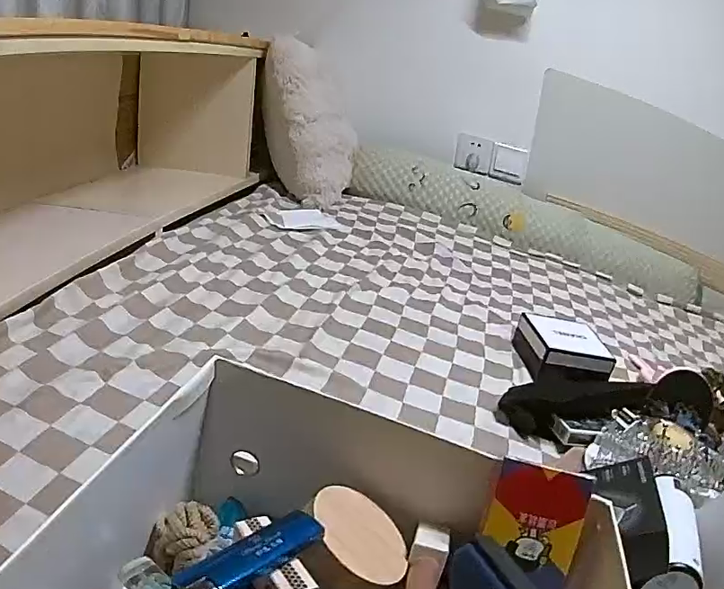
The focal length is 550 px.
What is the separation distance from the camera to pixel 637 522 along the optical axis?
346 millimetres

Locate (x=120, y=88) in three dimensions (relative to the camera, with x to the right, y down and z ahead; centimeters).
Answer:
(-44.8, -42.8, 97.4)

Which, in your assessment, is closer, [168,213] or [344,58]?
[168,213]

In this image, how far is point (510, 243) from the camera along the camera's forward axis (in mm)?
1160

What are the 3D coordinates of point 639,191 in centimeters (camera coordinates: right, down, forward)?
(70.0, -27.4, 123.9)

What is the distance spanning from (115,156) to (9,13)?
0.39 meters

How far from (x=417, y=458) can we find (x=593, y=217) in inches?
44.98

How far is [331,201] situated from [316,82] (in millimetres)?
243

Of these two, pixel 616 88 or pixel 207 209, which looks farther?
pixel 616 88

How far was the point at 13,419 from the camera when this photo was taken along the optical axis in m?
0.35

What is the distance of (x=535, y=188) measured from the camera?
4.246 ft

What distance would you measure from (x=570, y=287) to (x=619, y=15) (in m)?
0.69

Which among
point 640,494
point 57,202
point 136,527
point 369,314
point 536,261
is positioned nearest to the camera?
point 136,527

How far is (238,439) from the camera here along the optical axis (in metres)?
0.33

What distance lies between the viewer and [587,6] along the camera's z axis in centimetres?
111.2

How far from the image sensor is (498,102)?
4.081ft

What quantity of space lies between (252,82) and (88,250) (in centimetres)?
52.4

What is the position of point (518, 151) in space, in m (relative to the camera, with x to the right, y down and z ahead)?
(0.390, -0.347, 1.275)

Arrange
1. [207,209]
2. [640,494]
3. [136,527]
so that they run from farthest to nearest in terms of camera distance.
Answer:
[207,209] > [640,494] > [136,527]

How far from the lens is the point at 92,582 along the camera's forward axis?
0.21 meters

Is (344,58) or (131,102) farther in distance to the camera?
(344,58)

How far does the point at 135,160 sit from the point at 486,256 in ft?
2.42

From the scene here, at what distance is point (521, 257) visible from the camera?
1.12 metres
